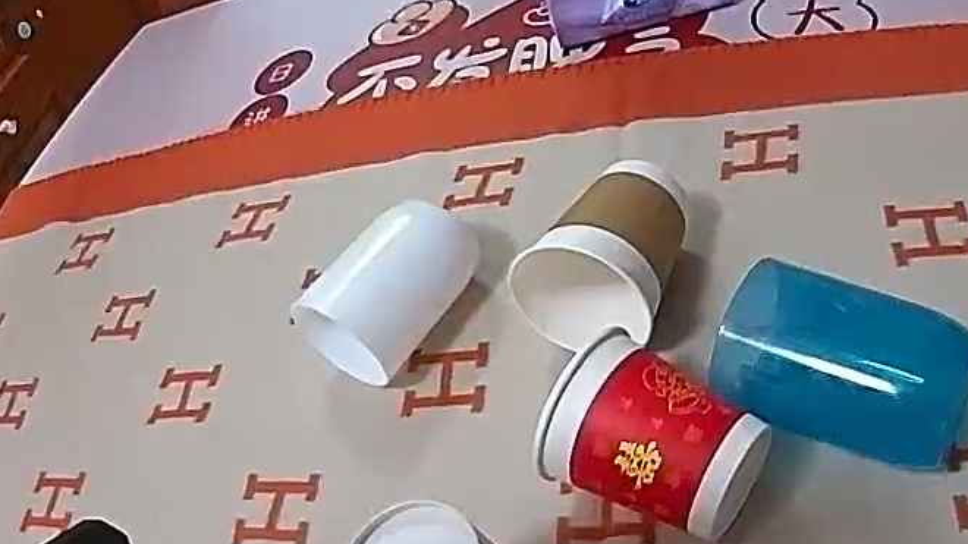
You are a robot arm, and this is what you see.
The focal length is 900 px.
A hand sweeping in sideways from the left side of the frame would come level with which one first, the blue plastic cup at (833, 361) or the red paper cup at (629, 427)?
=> The red paper cup.
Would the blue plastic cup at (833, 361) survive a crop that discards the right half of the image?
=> No.
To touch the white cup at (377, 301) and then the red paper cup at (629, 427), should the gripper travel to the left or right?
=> Right.
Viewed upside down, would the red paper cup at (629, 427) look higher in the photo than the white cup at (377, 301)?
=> Yes.
